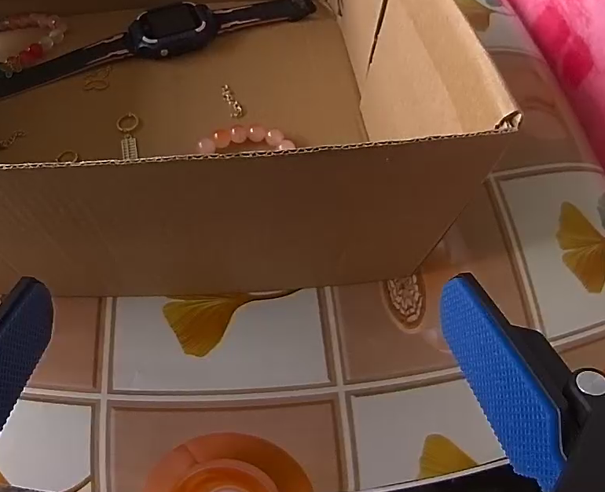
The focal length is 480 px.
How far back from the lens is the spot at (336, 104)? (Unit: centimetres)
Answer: 26.8 centimeters
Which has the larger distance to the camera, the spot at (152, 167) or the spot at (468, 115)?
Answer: The spot at (468, 115)
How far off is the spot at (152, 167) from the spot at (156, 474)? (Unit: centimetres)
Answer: 13.0 centimeters
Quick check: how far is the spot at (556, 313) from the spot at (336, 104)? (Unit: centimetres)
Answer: 16.8 centimeters
